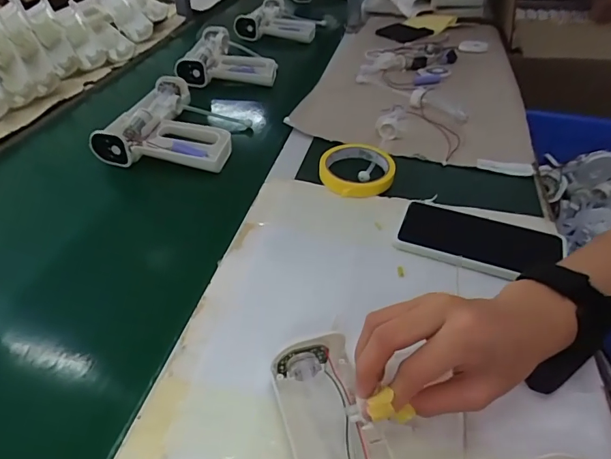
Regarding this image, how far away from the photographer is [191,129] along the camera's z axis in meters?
0.647

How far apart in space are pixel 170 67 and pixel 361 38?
529 mm

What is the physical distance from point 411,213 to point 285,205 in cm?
14.4

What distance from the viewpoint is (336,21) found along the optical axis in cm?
135.7

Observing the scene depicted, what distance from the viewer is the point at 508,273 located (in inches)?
16.48

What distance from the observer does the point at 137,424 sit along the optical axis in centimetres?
31.4

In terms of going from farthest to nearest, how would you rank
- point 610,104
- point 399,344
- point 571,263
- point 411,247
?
1. point 610,104
2. point 411,247
3. point 571,263
4. point 399,344

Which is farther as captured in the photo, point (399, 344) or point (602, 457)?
point (602, 457)

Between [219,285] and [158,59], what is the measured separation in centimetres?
91.6

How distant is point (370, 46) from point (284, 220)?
560 millimetres

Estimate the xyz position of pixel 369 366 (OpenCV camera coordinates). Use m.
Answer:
(0.040, 0.084, 0.269)

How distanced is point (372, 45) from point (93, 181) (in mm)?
609

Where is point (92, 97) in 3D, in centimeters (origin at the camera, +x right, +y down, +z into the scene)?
(-41.1, -25.4, 83.3)

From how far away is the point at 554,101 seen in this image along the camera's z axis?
2.743ft

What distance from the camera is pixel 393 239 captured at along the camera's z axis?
45.6 centimetres

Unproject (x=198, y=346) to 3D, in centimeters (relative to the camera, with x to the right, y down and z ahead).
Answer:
(-9.0, 9.9, 36.6)

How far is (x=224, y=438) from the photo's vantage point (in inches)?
12.05

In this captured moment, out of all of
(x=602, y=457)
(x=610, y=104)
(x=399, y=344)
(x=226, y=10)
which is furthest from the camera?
(x=226, y=10)

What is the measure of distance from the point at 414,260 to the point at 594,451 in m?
0.203

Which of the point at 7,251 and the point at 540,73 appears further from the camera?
the point at 540,73

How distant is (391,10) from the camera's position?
1.085m

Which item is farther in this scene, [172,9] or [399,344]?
[172,9]

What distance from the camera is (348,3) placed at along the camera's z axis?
4.440 ft
